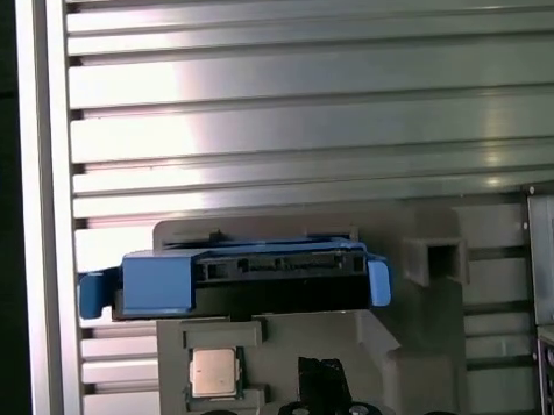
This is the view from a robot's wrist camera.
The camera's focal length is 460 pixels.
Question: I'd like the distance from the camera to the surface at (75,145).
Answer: ~337 mm.

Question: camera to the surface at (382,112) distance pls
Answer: ~330 mm.

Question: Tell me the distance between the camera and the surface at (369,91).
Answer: ~330 mm.

